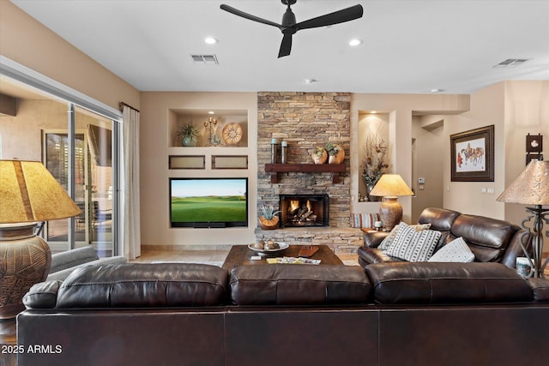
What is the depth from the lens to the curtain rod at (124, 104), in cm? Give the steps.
Edges: (118, 108), (138, 109)
True span parallel to the image plane ≈ 30.7 cm
Span in the image = √((138 - 118)² + (109 - 108)²) = 20 px
Focal length ≈ 280 px
Depth = focal length · true span / span in the image = 280 · 30.7 / 20 = 429.8 cm
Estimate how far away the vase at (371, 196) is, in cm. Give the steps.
Edges: (371, 183), (374, 202)
True span parallel to the image plane ≈ 35.0 cm
Span in the image = √((374 - 371)² + (202 - 183)²) = 19 px
Depth = focal length · true span / span in the image = 280 · 35.0 / 19 = 515.8 cm
